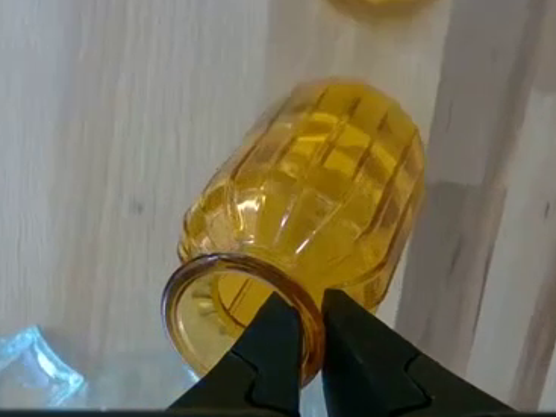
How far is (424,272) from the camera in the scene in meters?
0.258

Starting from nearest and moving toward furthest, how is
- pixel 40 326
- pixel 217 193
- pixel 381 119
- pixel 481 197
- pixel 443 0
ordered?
pixel 217 193, pixel 381 119, pixel 443 0, pixel 40 326, pixel 481 197

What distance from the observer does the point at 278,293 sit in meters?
0.102

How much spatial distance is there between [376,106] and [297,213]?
0.211 ft

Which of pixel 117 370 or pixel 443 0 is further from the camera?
pixel 117 370

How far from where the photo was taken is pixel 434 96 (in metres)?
0.200

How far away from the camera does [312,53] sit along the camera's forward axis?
19.8 centimetres

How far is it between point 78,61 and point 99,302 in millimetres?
104

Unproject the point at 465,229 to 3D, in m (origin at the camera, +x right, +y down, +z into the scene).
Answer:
(0.097, 0.011, 0.254)

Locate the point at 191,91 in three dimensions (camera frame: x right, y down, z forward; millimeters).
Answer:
(-35, -48, 202)

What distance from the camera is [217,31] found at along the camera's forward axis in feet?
0.648

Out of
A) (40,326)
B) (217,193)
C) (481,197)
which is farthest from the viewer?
(481,197)

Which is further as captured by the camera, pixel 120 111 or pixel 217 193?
pixel 120 111

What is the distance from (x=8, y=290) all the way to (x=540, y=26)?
278 mm

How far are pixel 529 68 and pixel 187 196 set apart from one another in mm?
175

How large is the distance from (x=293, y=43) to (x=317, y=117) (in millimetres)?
63

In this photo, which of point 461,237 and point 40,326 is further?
point 461,237

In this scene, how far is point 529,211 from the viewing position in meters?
0.252

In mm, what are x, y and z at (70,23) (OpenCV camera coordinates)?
(-84, -75, 199)

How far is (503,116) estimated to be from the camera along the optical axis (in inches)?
9.63

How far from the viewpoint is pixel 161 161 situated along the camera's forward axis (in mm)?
207

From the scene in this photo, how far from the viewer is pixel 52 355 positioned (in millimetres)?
219

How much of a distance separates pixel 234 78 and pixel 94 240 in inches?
3.65
